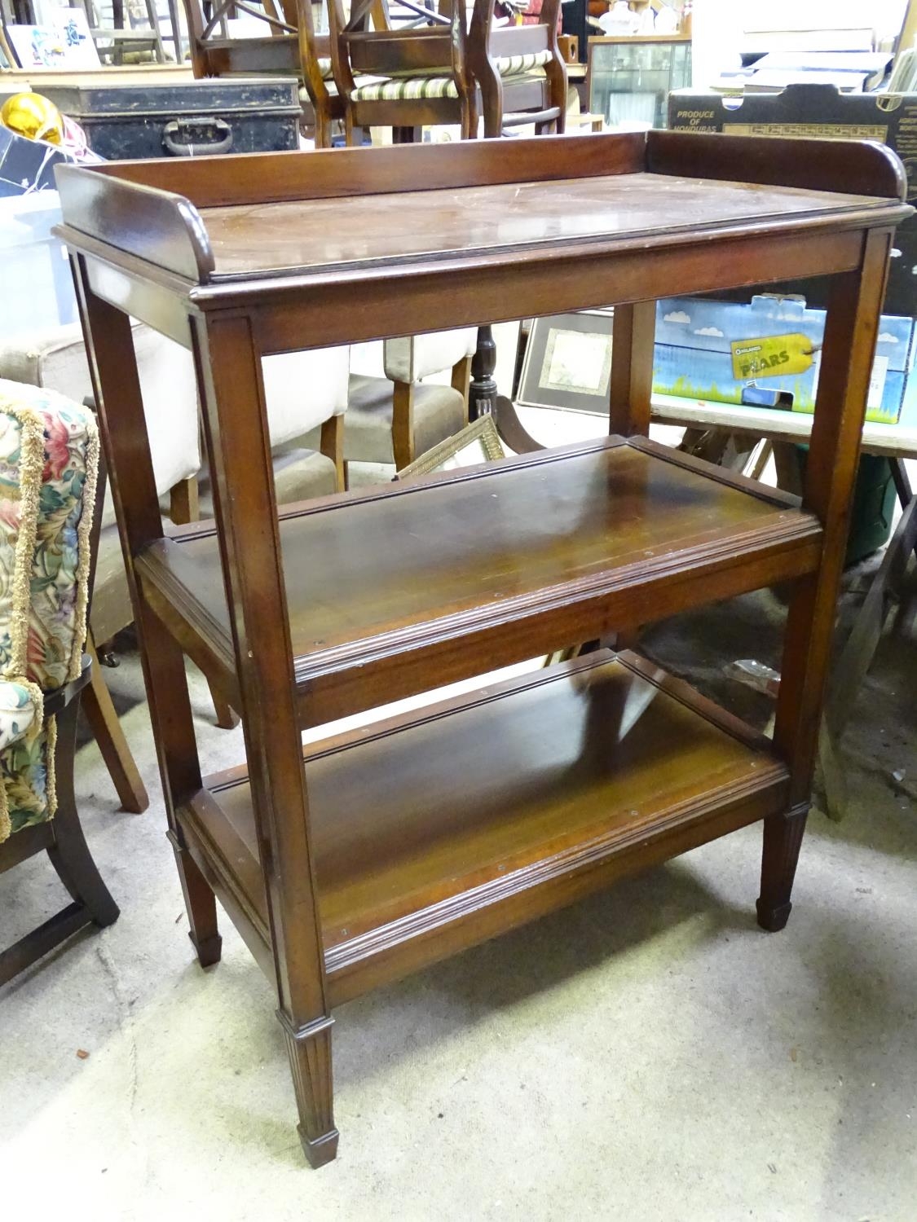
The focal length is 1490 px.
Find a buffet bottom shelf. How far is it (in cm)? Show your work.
Pixel: (491, 813)
Edge pixels: (218, 891), (765, 740)
Size in pixels = sqrt((765 - 218)**2 + (891 - 740)**2) = 567 px
True size ~ 73.6 cm
Distance from the camera = focal length * true size / size in pixels = 1490 * 73.6 / 567 = 193.4 cm
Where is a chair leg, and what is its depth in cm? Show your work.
Pixel: (72, 833)
Edge pixels: (58, 716), (97, 924)
Size in pixels = sqrt((97 - 58)**2 + (924 - 716)**2) = 212 px
True size ~ 29.1 cm
Distance from the camera = focal length * true size / size in pixels = 1490 * 29.1 / 212 = 204.5 cm
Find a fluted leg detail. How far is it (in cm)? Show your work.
Pixel: (313, 1087)
Edge pixels: (306, 1026), (322, 1166)
Size in pixels = sqrt((322 - 306)**2 + (1166 - 1026)**2) = 141 px
True size ~ 16.5 cm
Distance from the camera = focal length * true size / size in pixels = 1490 * 16.5 / 141 = 174.4 cm
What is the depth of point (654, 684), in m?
2.201
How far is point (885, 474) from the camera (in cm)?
296.8
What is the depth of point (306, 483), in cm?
277.7
